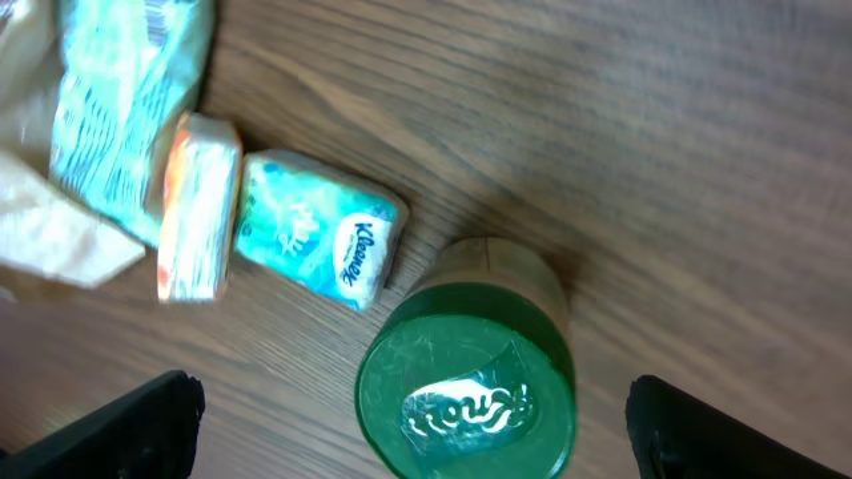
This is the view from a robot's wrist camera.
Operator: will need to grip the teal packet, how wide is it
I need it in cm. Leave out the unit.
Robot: 7.1
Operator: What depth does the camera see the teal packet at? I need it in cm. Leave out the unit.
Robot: 18.6
